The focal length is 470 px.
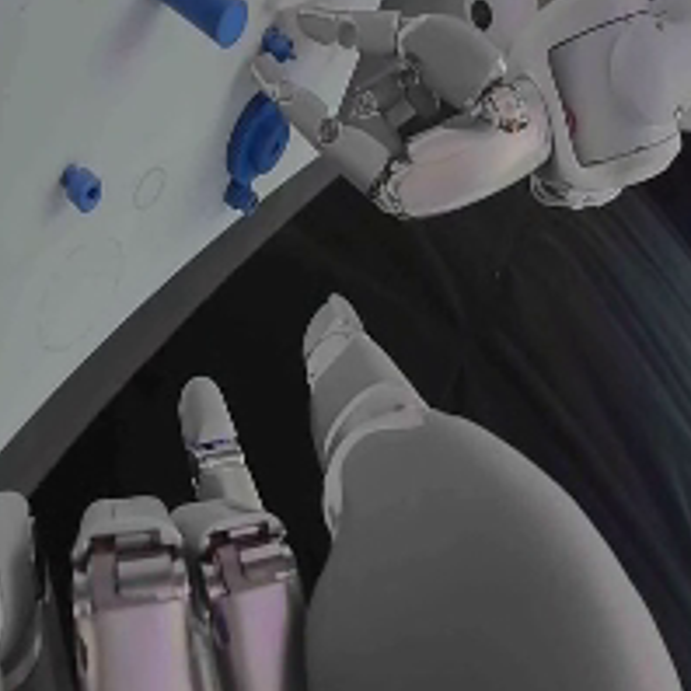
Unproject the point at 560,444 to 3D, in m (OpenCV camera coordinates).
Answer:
(0.524, 0.180, 1.065)

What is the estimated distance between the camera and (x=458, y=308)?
1095mm

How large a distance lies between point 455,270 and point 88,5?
1.08 m

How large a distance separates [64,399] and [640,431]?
1.50m

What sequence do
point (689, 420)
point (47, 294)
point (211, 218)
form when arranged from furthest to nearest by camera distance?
1. point (689, 420)
2. point (211, 218)
3. point (47, 294)

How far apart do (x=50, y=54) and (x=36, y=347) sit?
0.14 metres

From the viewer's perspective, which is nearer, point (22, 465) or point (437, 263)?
point (22, 465)

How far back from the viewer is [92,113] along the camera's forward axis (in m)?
0.17

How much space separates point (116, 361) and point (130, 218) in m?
0.13

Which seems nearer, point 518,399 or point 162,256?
point 162,256

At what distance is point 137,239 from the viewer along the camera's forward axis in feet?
0.88

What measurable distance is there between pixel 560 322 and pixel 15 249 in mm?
1369

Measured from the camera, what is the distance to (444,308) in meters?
1.07

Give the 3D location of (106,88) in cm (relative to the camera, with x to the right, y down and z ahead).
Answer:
(-9.4, -8.6, 16.9)

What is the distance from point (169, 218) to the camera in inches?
11.41

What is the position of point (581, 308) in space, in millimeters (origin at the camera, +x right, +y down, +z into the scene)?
(753, -115, 1414)

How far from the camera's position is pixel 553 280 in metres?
1.39

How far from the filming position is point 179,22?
0.607ft

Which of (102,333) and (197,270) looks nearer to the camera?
(102,333)

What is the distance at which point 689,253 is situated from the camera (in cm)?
258.4

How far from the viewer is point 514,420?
1022 millimetres

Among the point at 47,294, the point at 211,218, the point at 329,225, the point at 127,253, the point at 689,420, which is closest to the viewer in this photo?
the point at 47,294

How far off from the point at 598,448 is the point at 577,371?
0.19 metres
